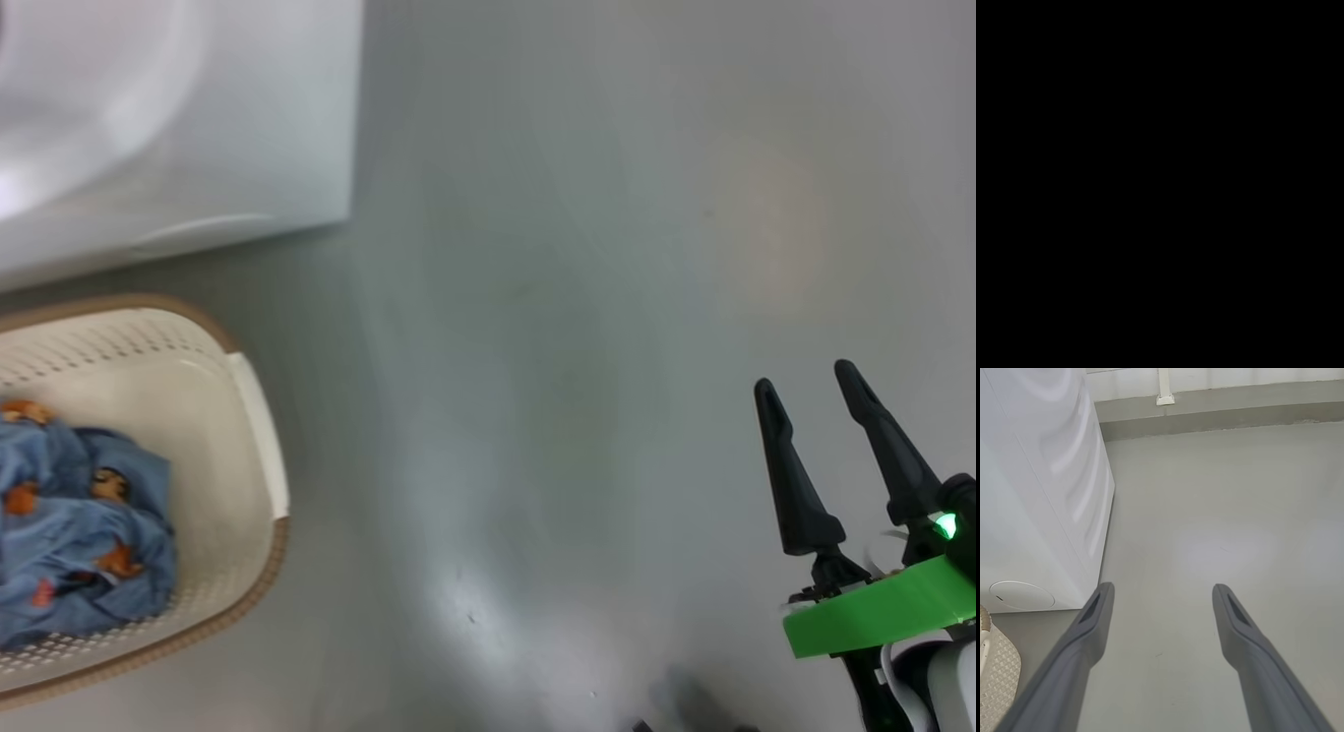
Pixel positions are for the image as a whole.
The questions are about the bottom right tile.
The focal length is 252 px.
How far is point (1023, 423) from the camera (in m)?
0.280
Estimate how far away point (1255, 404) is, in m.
0.882
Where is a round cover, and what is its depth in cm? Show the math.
Pixel: (1021, 595)
Edges: (989, 591), (1054, 602)
Span in the image = √((1054 - 989)² + (602 - 591)²) = 66 px
Actual span ≈ 10.8 cm
Depth = focal length · actual span / span in the image = 252 · 10.8 / 66 = 41.2 cm
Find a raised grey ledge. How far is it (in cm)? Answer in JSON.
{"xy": [1286, 398], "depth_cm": 88.7}
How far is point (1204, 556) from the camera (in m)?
0.542
